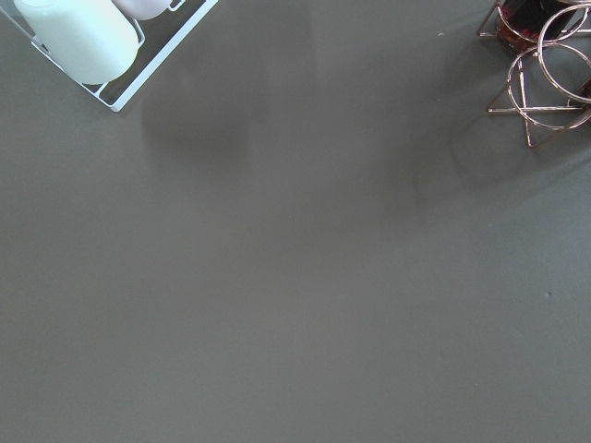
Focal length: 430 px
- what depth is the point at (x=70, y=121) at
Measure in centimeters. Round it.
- 48 centimeters.
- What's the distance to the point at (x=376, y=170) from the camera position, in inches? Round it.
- 18 inches.
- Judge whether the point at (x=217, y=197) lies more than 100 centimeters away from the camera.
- No.
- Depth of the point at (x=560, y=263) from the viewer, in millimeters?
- 428 millimeters.
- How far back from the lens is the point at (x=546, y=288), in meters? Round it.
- 0.42 meters.
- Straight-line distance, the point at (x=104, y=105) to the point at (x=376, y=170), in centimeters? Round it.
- 31 centimeters.
